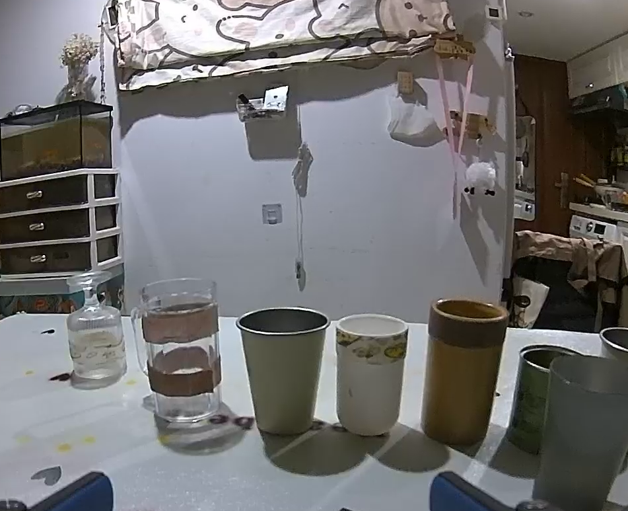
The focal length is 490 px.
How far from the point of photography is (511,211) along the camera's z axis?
1.281 metres

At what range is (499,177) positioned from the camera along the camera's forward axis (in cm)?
125.1

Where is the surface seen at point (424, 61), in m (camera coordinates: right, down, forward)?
(0.297, -0.527, 1.225)

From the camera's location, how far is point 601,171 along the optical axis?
3.109 meters

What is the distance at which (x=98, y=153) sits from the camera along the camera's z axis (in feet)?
4.158

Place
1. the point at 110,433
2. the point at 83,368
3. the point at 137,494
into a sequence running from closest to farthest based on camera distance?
the point at 137,494 < the point at 110,433 < the point at 83,368

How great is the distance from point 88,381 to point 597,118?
3.446 m

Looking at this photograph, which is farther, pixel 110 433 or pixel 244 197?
pixel 244 197

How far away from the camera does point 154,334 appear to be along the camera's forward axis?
42.8 centimetres

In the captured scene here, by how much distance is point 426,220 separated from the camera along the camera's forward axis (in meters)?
1.301

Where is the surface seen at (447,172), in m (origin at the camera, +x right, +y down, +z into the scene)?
(0.355, -0.229, 1.275)

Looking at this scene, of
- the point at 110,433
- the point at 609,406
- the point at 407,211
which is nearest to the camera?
the point at 609,406

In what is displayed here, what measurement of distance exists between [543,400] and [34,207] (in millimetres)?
1271

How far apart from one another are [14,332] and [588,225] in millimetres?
3001

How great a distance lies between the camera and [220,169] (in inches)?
52.72

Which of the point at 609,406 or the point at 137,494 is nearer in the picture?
the point at 609,406

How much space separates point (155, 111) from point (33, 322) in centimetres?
77.5

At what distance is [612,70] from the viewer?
2.375 m

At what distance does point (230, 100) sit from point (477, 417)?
3.727 feet

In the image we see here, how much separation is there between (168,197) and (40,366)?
857 millimetres

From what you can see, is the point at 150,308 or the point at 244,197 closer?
the point at 150,308

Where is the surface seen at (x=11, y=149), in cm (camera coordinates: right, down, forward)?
(-84.8, -34.5, 120.1)

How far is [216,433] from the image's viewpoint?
414 millimetres
